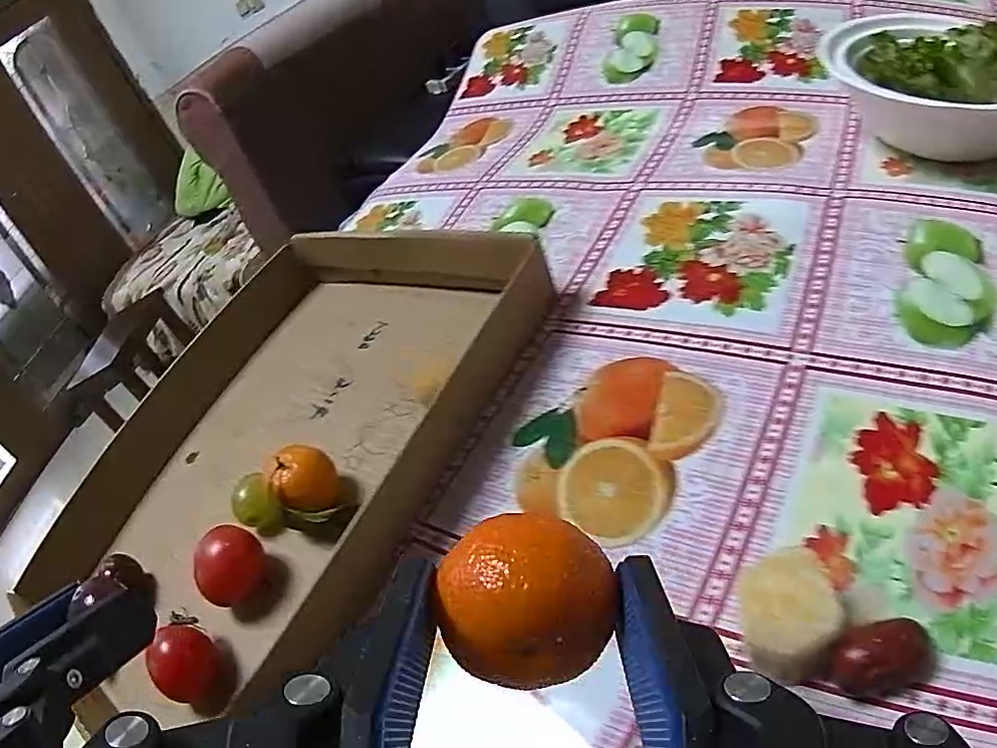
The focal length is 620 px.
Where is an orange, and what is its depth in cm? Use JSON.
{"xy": [524, 589], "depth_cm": 10.3}
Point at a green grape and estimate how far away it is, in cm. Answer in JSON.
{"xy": [256, 503], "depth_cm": 25.7}
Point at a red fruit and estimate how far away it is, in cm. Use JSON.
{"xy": [229, 562], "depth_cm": 22.8}
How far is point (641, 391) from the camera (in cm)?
25.5
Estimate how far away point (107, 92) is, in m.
2.378
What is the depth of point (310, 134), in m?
1.302
